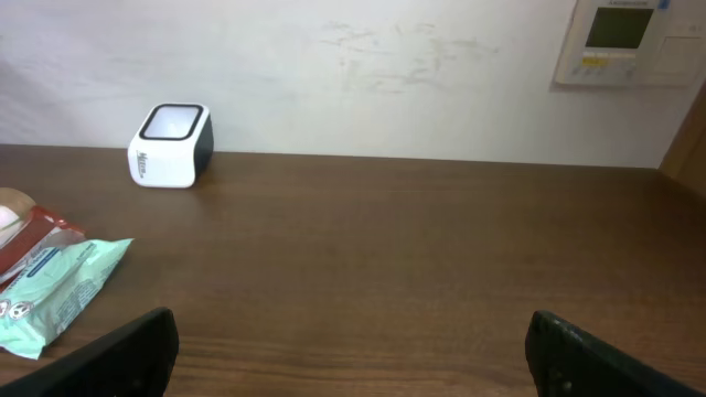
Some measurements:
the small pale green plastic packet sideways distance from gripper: left by 233 millimetres
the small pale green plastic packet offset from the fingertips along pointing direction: 153 millimetres
